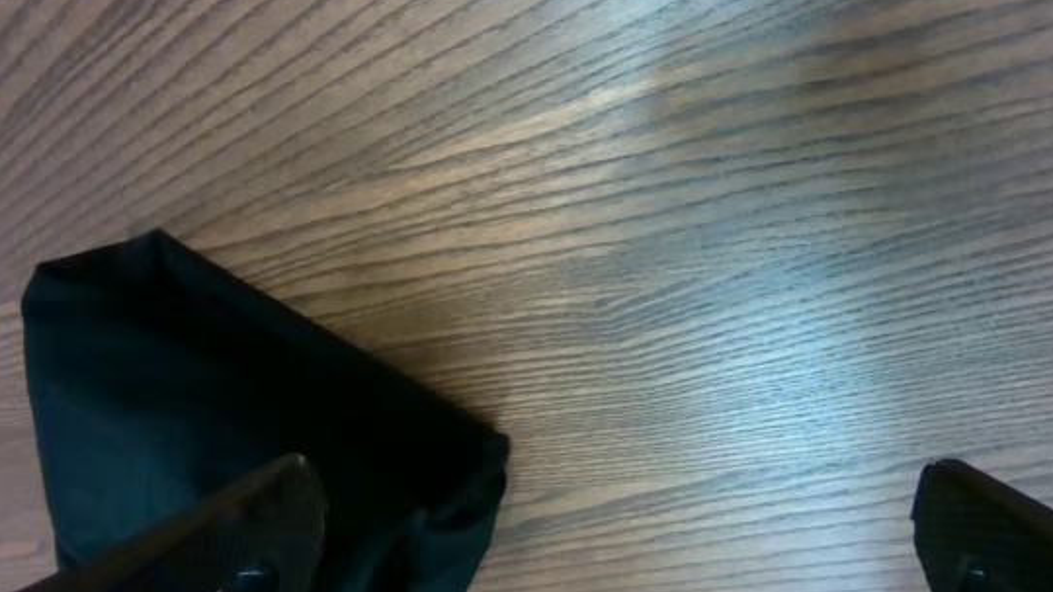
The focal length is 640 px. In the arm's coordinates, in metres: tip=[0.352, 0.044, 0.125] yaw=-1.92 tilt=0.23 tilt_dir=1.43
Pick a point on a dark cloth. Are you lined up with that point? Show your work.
Dark cloth: at (190, 381)
Where the gripper would land: (711, 185)
Error right in the picture: about -0.215 m
Error up in the picture: about -0.099 m
Picture right, in the arm's axes = (cos(yaw), sin(yaw)) = (cos(-1.92), sin(-1.92)) = (-0.342, -0.940)
Picture up, in the arm's axes = (-sin(yaw), cos(yaw)) = (0.940, -0.342)
Move = error right * picture right + error up * picture up = -0.215 * (-0.342, -0.940) + (-0.099) * (0.940, -0.342) = (-0.020, 0.236) m
Target = tip + move = (0.352, 0.044) + (-0.020, 0.236) = (0.332, 0.280) m
Distance to move = sqrt((-0.020)^2 + 0.236^2) = 0.237 m
Lined up (within 0.02 m)? 0.237 >= 0.02, so no
